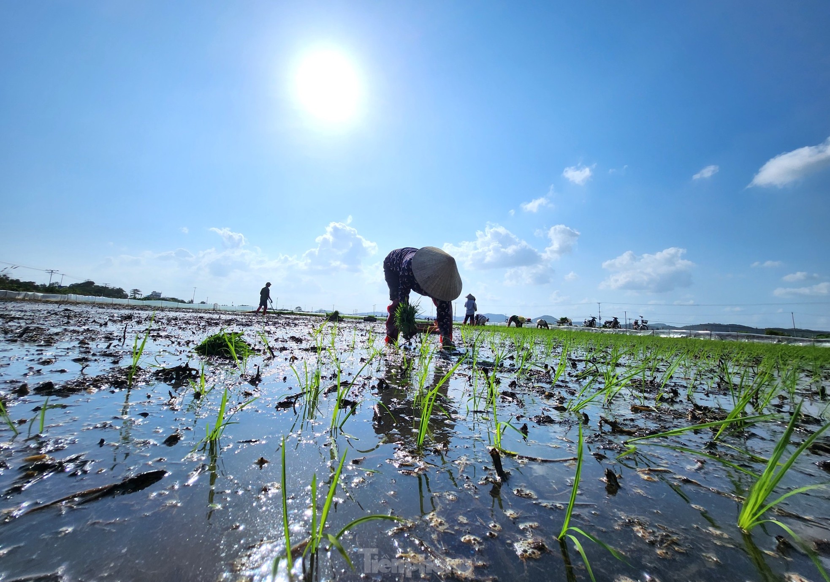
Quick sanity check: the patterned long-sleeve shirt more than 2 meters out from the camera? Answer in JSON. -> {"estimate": true}
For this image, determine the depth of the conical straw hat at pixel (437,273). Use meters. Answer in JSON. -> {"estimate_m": 2.97}
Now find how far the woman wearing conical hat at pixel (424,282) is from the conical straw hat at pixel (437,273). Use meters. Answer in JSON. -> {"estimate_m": 0.12}
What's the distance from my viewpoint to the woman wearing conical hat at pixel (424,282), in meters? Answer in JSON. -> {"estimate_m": 2.96}
